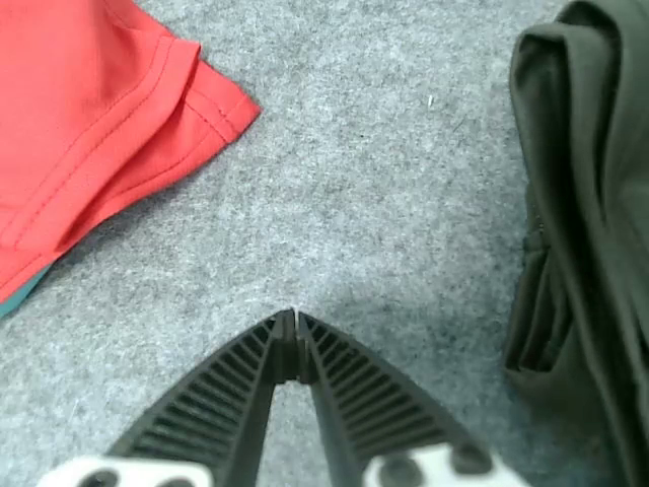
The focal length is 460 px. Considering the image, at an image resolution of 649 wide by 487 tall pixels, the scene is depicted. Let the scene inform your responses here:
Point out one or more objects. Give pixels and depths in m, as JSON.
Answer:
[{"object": "red shirt", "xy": [82, 122], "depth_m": 0.155}, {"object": "thin blue-green strip", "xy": [18, 294], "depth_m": 0.165}, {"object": "dark shirt", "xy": [588, 203], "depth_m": 0.110}]

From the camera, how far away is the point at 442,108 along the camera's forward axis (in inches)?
6.76

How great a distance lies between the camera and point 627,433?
10.7cm

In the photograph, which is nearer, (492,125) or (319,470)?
(319,470)

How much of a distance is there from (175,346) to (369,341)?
0.067m

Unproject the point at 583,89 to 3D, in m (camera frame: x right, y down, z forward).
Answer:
(0.063, -0.037, 0.111)

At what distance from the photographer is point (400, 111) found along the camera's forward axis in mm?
174

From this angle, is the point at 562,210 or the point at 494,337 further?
the point at 494,337

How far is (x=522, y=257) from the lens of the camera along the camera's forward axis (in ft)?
0.505

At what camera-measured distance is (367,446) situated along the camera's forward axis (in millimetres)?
81

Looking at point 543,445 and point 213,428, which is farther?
point 543,445

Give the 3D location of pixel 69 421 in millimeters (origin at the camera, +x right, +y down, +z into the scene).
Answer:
(-87, 61, 157)

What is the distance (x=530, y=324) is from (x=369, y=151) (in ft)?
0.266

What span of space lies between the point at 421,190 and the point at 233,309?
3.12 inches

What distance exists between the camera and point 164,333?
161mm

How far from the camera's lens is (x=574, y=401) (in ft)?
0.425

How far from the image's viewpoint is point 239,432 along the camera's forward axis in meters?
0.085

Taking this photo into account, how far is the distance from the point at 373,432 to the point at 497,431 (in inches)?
2.94
